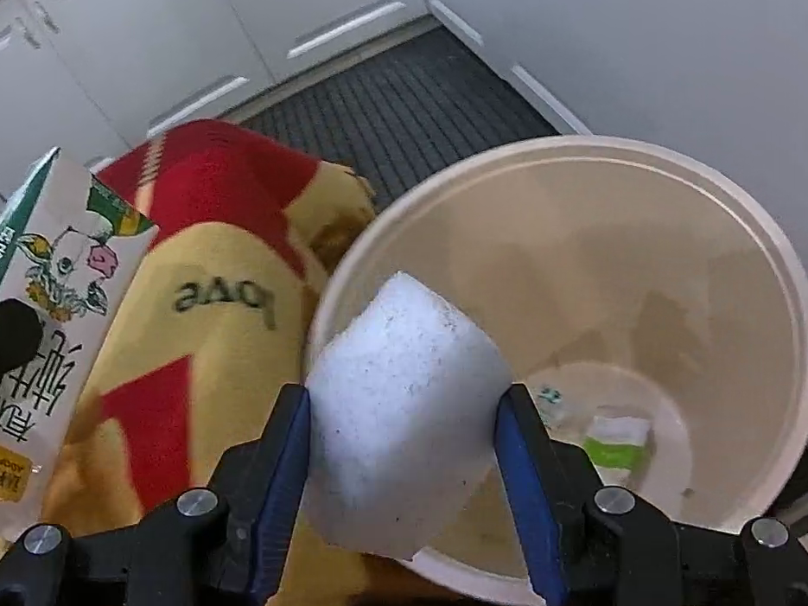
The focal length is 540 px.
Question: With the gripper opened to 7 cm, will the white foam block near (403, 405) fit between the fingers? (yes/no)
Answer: Yes.

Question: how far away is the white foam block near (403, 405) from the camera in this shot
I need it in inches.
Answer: Depth: 4.0 in.

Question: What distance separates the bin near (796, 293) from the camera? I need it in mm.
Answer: Somewhere near 203 mm.

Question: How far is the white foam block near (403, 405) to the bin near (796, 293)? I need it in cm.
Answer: It's about 21.8 cm.

